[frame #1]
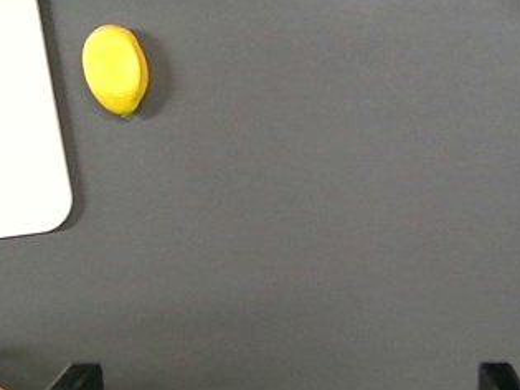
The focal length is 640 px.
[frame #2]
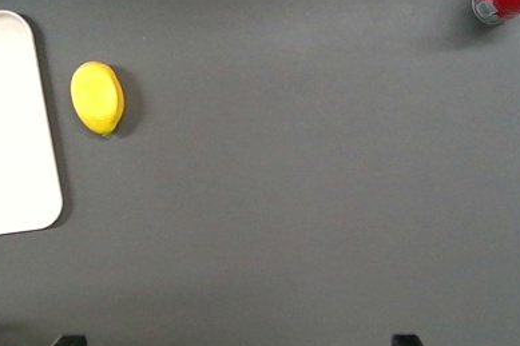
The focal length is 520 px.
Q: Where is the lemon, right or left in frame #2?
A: Left
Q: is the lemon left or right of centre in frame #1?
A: Left
